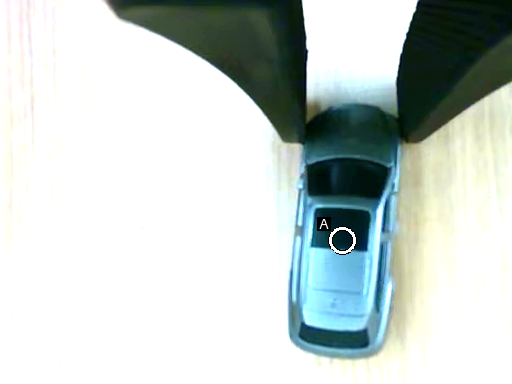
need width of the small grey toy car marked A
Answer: 0.024 meters
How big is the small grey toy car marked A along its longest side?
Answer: 0.069 meters
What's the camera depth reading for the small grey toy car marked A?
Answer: 0.105 meters
